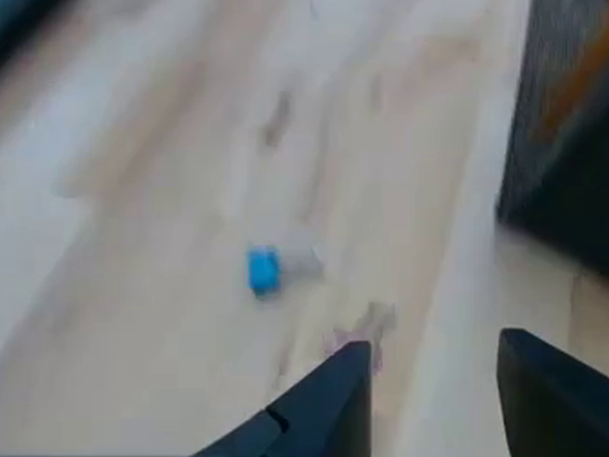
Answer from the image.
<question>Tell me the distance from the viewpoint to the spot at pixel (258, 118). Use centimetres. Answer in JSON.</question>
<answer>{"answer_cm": 25.5}</answer>
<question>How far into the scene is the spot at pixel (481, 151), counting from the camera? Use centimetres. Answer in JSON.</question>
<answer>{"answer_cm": 22.2}</answer>
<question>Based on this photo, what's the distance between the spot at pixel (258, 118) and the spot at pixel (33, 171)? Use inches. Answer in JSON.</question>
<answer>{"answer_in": 3.7}</answer>
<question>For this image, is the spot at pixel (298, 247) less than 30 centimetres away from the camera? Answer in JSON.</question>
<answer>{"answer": true}</answer>
